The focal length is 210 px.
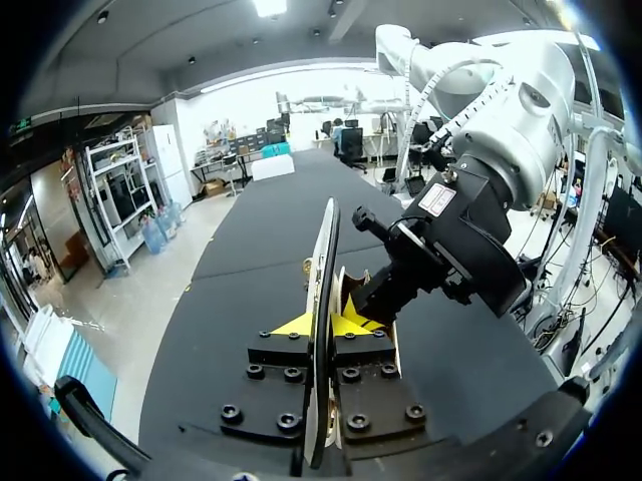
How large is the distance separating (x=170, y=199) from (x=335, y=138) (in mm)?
3701

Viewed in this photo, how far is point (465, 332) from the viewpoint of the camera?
0.898 feet

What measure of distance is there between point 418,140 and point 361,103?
3.456ft

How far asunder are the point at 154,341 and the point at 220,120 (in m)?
5.245

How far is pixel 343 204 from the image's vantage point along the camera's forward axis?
2.656 feet

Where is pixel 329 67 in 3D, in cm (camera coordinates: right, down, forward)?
(21.5, -423.2, 400.3)

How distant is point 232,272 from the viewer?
526mm

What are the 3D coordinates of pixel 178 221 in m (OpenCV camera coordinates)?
(-2.499, -0.289, 3.110)

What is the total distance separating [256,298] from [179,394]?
0.268 metres

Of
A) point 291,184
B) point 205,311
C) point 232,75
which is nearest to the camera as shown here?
point 205,311

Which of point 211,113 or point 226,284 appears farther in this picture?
point 211,113

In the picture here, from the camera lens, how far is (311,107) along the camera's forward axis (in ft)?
6.996

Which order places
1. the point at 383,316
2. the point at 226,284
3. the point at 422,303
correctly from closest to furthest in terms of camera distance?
the point at 383,316
the point at 422,303
the point at 226,284

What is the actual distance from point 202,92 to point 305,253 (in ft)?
19.247

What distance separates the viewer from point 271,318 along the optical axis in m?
0.379

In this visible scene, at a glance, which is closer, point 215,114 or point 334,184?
point 334,184

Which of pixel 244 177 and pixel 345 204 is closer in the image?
pixel 345 204

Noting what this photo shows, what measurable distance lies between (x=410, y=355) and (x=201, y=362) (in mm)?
358

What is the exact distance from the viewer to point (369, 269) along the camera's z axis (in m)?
0.467

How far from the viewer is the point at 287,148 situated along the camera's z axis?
2.203 m

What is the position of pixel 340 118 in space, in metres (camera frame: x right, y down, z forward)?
(0.452, -2.745, 4.309)

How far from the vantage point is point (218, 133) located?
459.0 cm

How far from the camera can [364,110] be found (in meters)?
1.658
